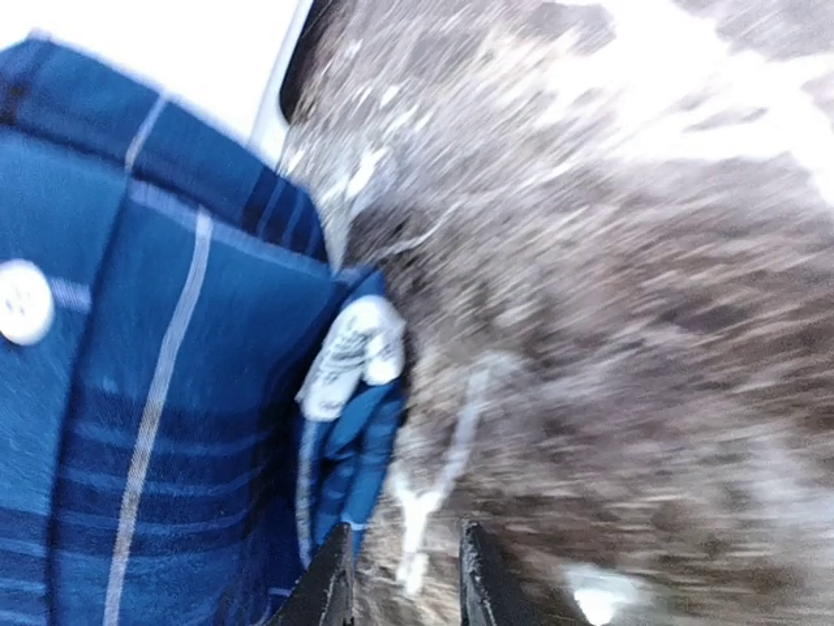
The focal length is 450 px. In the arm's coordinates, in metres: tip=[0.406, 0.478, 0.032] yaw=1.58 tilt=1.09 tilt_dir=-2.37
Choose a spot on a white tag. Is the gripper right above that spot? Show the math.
White tag: pixel (362, 342)
Spot straight below the gripper: (455, 530)
Error right in the image ≈ -0.011 m
Error up in the image ≈ 0.048 m
Image right, in the arm's axes = (cos(yaw), sin(yaw)) = (cos(1.58), sin(1.58)) = (-0.009, 1.000)
Image up, in the arm's axes = (-sin(yaw), cos(yaw)) = (-1.000, -0.009)
Move = error right × image right + error up × image up = -0.011 × (-0.009, 1.000) + 0.048 × (-1.000, -0.009) = (-0.048, -0.011) m
Goal = tip + move = (0.406, 0.478) + (-0.048, -0.011) = (0.358, 0.467) m
Distance to move = √((-0.048)² + (-0.011)²) = 0.049 m
Lined up (within 0.02 m)? 0.049 ≥ 0.02, so no
